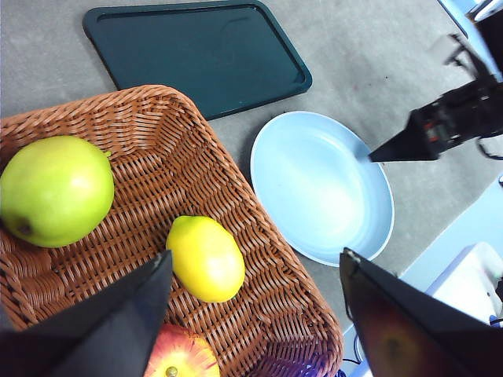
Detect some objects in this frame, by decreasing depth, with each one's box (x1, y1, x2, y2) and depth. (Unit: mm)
dark green tray: [83, 0, 312, 119]; 477 mm
light blue plate: [251, 112, 394, 266]; 452 mm
brown wicker basket: [0, 86, 342, 377]; 359 mm
yellow lemon: [166, 216, 245, 302]; 278 mm
green fruit: [0, 136, 114, 247]; 236 mm
red apple: [144, 324, 220, 377]; 230 mm

